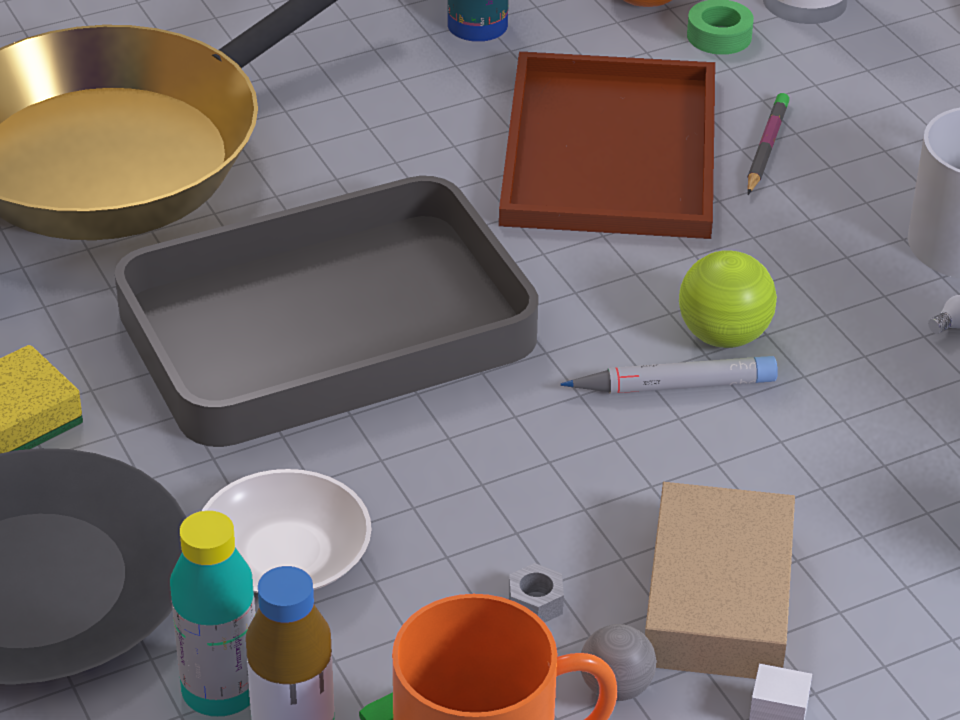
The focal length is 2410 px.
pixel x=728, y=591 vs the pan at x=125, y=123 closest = Pixel x=728, y=591
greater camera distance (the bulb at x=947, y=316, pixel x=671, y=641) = The bulb at x=947, y=316
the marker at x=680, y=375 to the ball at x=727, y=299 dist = 0.06 metres
